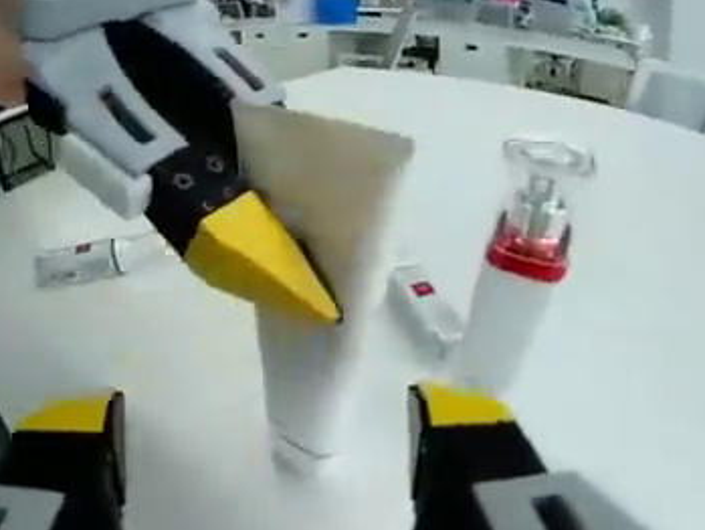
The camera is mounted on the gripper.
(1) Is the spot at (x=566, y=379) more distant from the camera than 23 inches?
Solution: No.
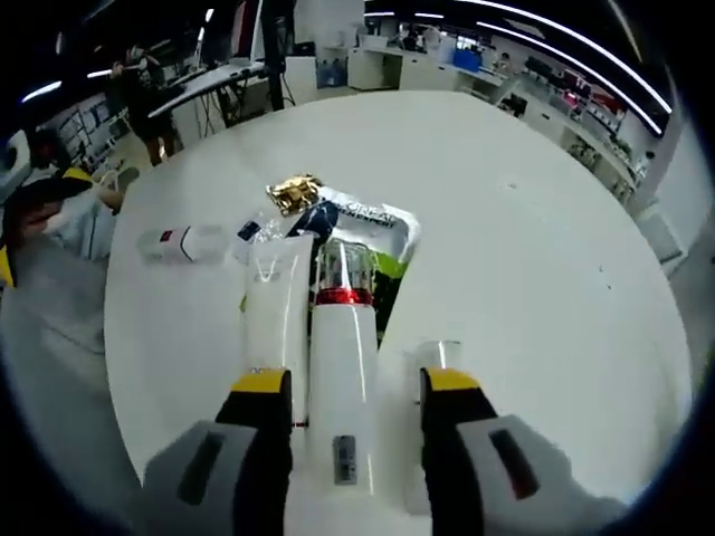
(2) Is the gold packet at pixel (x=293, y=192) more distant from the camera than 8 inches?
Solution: Yes.
